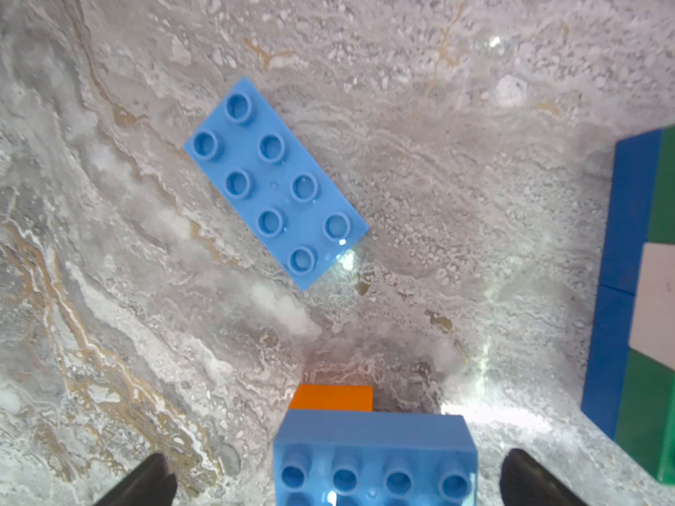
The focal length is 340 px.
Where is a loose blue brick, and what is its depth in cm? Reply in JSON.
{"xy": [276, 184], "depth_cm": 11.6}
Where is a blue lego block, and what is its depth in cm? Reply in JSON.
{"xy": [372, 500], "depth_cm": 10.4}
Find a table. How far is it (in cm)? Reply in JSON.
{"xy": [13, 239], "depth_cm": 15.2}
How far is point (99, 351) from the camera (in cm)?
15.5
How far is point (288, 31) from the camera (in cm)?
12.7
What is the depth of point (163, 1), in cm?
13.1
